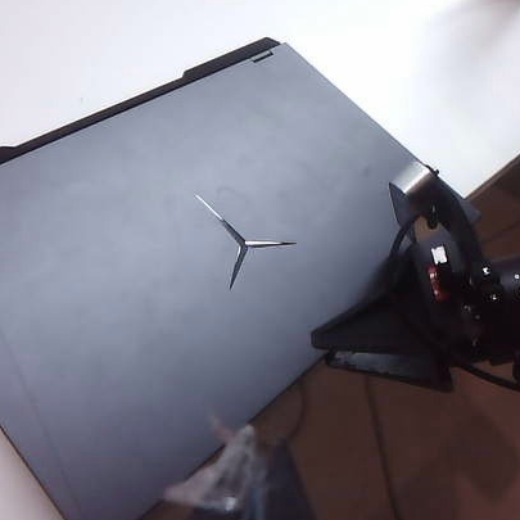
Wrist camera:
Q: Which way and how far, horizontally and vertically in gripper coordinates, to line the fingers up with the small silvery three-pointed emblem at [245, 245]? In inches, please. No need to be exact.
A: You'd move 2 inches left and 5 inches down.
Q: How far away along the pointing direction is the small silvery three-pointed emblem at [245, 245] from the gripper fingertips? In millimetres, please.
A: Approx. 290 millimetres.
